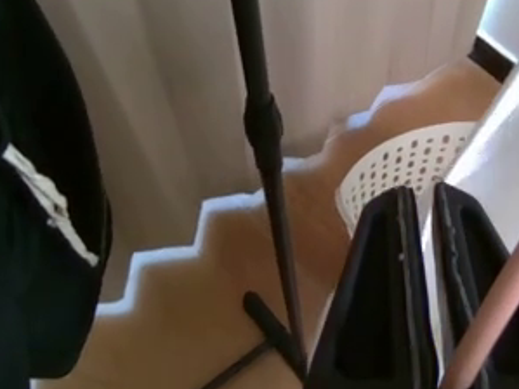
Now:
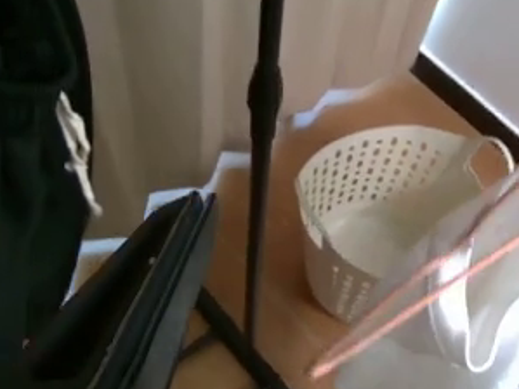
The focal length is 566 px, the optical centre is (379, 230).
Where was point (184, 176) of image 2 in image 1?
[236, 183]
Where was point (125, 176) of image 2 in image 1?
[177, 188]
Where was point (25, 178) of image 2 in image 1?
out of view
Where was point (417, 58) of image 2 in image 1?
[475, 43]
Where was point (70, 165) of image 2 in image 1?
[52, 222]
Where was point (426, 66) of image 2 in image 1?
[484, 51]
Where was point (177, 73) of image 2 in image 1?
[218, 85]
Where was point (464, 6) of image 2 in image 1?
out of view
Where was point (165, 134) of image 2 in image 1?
[213, 145]
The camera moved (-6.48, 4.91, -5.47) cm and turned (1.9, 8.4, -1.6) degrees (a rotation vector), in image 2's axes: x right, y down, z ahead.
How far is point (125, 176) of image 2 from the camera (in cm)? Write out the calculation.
Same point in image 1: (177, 188)
Lens distortion: small
With the camera's turn undone = (177, 188) rotated by (-1.9, -8.4, 1.6) degrees = (79, 197)
Shift in x = 79 - 125 = -46 px
Pixels from centre = 79 - 379 = -300 px
Depth = (focal length · move right - pixels from centre · move ahead) / shift = (566 · (-6.48) - (-300) · (-5.47)) / (-46) = (-3667.68 - 1641) / (-46) = -5308.68 / (-46) = 115.4 cm
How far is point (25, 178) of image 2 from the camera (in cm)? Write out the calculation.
Same point in image 1: out of view, so can't triangulate
Estimated depth ≈ 31.8 cm
